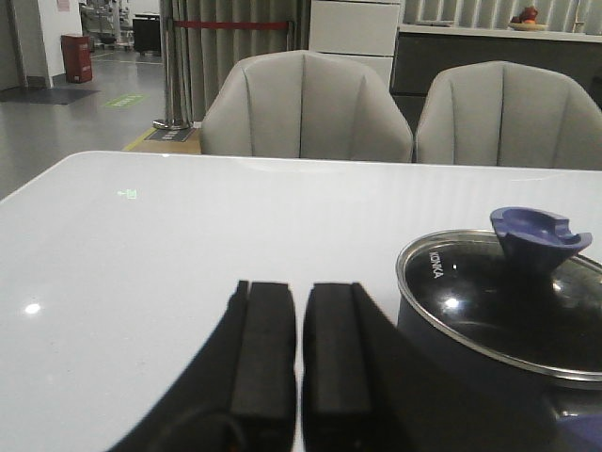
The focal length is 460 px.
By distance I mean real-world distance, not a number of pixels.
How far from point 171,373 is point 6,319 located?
0.163m

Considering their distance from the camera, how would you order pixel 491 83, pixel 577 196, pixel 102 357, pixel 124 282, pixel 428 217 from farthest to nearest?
pixel 491 83, pixel 577 196, pixel 428 217, pixel 124 282, pixel 102 357

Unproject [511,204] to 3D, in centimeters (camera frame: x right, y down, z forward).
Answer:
(31.8, -0.3, 70.7)

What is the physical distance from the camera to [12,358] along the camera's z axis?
14.07 inches

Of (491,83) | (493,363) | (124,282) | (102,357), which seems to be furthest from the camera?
(491,83)

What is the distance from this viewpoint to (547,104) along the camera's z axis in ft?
3.453

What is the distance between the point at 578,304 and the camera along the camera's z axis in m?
0.307

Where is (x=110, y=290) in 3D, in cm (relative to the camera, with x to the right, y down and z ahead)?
(-18.2, 8.0, 44.6)

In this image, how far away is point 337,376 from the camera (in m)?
0.084

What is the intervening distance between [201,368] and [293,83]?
100.7cm

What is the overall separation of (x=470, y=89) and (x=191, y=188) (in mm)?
703

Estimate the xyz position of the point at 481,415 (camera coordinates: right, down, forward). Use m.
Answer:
(0.026, 0.030, 0.067)

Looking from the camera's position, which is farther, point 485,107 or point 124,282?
point 485,107

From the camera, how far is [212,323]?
40.7cm

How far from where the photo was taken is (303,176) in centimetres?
77.6

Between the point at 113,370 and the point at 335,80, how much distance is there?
825mm

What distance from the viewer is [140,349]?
373 mm

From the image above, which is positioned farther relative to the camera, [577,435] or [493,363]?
[493,363]

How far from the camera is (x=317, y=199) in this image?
27.06 inches

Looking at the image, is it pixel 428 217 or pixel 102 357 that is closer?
pixel 102 357

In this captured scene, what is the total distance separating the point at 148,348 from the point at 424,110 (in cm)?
84.7

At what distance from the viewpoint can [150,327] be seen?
399 mm

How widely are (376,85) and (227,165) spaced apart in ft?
1.380
